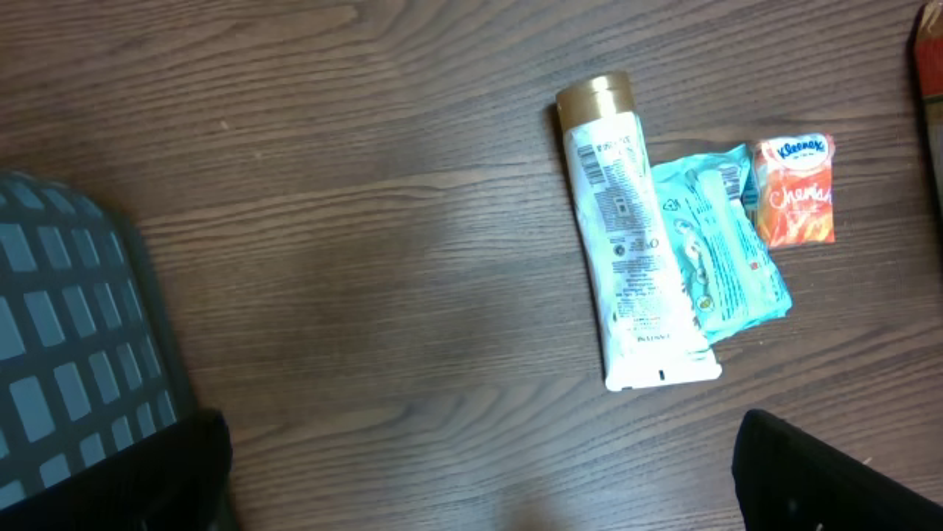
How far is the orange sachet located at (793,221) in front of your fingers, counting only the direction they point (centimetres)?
22.5 centimetres
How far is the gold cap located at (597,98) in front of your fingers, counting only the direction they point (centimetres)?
24.0 centimetres
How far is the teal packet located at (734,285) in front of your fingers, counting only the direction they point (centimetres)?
21.1 centimetres
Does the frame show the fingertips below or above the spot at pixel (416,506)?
Above
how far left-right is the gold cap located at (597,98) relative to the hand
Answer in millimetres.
Right: 77 millimetres
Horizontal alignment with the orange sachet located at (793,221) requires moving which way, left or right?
Right
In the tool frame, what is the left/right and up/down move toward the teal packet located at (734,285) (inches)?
Right: 6.9 inches, down: 3.1 inches
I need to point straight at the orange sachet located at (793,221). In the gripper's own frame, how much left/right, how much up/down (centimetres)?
Right: 21.2 centimetres, down: 3.9 centimetres
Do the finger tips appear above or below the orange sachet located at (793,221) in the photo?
Below
